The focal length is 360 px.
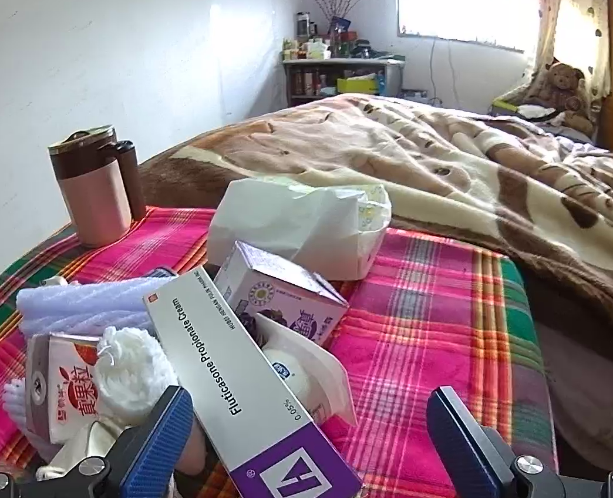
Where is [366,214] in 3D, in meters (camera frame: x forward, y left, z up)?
(0.294, -0.049, 0.029)

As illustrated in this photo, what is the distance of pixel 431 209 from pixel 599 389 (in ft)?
1.12

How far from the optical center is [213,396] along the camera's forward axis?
12.4cm

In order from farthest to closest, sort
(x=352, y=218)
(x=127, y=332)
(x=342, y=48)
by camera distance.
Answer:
1. (x=342, y=48)
2. (x=352, y=218)
3. (x=127, y=332)

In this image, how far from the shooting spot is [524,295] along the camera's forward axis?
281mm

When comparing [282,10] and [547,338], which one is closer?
[547,338]

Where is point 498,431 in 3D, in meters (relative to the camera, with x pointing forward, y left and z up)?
(0.167, -0.111, -0.100)

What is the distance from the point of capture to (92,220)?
0.37 metres

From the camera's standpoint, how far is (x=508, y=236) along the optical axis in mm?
444

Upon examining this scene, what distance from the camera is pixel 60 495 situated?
0.05 metres

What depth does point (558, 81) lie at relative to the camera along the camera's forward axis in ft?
5.58

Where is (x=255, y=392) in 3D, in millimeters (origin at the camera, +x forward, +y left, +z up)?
(124, 19, -52)

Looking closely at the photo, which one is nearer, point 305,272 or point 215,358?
point 215,358

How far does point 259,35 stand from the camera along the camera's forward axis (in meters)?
1.93

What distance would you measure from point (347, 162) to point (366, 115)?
1.911ft

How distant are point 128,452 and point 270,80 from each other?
237.5 cm

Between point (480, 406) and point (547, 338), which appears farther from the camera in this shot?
point (547, 338)

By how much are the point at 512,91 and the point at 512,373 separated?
2.31m

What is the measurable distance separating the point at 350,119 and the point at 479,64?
1.64 metres

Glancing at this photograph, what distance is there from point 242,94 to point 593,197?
6.063 feet

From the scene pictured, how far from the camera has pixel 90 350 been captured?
131 millimetres

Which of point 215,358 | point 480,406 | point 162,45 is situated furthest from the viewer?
point 162,45

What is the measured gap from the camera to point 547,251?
0.41 m
